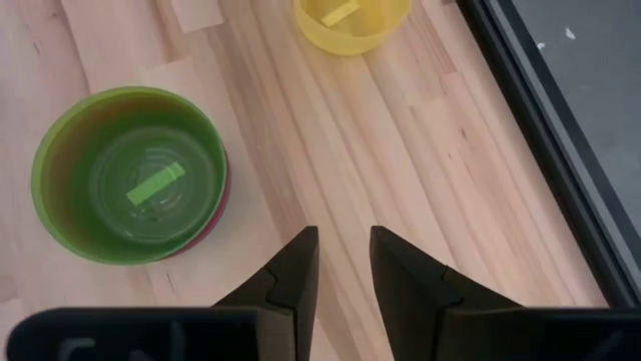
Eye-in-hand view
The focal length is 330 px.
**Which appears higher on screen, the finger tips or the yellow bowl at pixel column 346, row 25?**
the yellow bowl at pixel column 346, row 25

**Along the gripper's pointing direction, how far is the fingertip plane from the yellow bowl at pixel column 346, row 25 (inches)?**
~11.3 in

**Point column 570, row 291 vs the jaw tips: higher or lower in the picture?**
lower

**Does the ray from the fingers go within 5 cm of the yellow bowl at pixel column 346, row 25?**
nope

